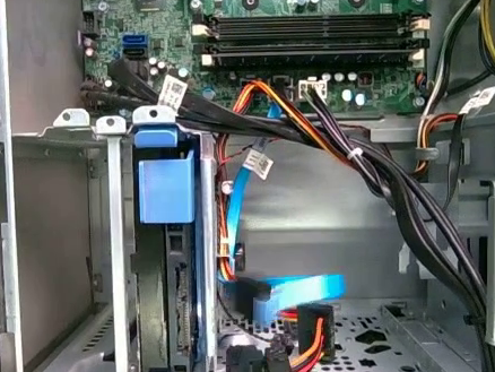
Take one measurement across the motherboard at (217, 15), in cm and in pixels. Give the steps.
Real span ≈ 23.7 cm
Endpoints: (84, 15), (425, 15)
Span in pixels = 425 − 84 = 341 px
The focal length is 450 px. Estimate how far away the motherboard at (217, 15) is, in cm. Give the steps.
Depth = focal length × real span / span in pixels = 450 × 23.7 / 341 = 31.3 cm
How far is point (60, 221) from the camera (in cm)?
28.2
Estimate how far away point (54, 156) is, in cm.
27.8
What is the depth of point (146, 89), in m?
0.260
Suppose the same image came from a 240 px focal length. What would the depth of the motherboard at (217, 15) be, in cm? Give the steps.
Depth = focal length × real span / span in pixels = 240 × 23.7 / 341 = 16.7 cm
